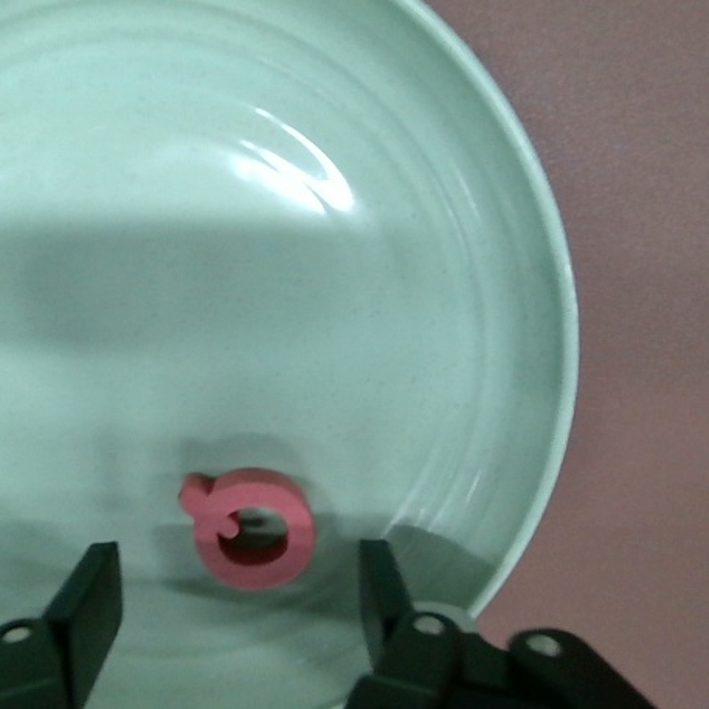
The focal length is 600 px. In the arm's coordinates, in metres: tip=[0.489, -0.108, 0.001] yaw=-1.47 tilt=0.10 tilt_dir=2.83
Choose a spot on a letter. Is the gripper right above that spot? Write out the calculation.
Letter: at (252, 531)
Where the gripper would land: (238, 567)
Gap right in the picture ≈ 0.004 m
Gap up in the picture ≈ 0.012 m
Picture right, in the arm's axes = (cos(yaw), sin(yaw)) = (cos(-1.47), sin(-1.47)) = (0.101, -0.995)
Picture up, in the arm's axes = (-sin(yaw), cos(yaw)) = (0.995, 0.101)
Move = gap right · picture right + gap up · picture up = 0.004 · (0.101, -0.995) + 0.012 · (0.995, 0.101) = (0.012, -0.003) m
Target = tip + move = (0.489, -0.108) + (0.012, -0.003) = (0.501, -0.111) m
Distance to move = √(0.012² + (-0.003)²) = 0.012 m
Lined up (within 0.02 m)? 0.012 < 0.02, so yes
